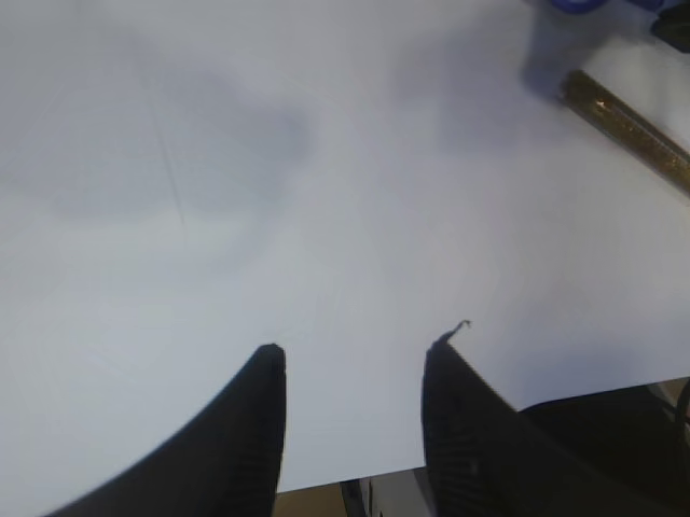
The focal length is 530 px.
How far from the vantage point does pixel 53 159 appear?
23.2 cm

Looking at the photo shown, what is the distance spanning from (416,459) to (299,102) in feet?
0.626

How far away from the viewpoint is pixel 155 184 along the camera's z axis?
238mm

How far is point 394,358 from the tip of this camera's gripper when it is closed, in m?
0.150

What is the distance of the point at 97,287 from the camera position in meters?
0.246

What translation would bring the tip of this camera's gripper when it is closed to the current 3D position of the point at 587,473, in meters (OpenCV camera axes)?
(0.030, -0.001, -0.050)

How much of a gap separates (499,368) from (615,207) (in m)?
0.098

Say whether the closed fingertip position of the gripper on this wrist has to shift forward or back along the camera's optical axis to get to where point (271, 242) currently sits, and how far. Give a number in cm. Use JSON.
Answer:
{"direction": "forward", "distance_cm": 12.8}

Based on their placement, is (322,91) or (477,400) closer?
(477,400)

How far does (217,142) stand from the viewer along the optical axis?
236 mm

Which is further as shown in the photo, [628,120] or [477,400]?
[628,120]

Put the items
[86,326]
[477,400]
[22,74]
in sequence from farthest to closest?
[86,326] → [22,74] → [477,400]

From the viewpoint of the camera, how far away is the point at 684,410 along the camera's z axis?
11.29 inches

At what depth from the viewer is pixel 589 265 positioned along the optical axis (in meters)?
0.264

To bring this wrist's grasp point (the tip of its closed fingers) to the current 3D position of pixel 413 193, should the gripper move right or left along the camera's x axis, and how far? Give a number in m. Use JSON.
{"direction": "right", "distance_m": 0.030}

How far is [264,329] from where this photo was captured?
257 millimetres

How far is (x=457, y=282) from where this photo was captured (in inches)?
10.24

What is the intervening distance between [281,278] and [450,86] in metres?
0.117

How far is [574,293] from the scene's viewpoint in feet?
0.874

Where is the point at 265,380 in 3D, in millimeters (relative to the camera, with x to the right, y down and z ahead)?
(-15, 26, 99)

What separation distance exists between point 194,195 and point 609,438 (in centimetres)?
24.8

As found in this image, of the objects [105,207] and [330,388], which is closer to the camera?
[105,207]

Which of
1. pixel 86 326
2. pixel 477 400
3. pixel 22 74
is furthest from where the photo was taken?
pixel 86 326

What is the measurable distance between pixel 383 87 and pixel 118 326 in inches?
6.50

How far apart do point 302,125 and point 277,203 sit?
0.037 meters

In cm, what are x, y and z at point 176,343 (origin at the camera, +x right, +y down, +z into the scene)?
(-8.1, 4.9, 25.5)

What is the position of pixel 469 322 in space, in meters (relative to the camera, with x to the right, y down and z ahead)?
(0.062, 0.041, 0.265)
